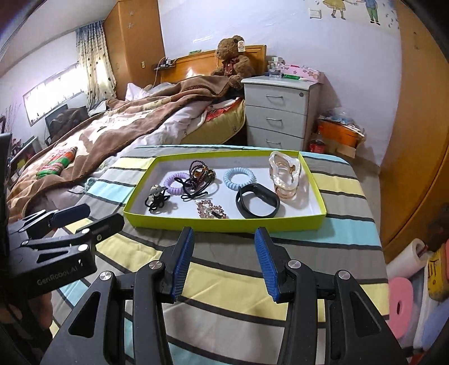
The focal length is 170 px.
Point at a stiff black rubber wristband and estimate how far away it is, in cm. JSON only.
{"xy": [262, 193], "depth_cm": 24.5}
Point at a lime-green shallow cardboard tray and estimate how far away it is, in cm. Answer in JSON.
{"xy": [173, 164], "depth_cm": 33.0}
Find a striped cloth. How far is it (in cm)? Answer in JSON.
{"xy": [225, 318], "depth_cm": 13.9}
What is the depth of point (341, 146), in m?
0.900
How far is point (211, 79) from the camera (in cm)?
101.7
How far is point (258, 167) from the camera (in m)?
0.315
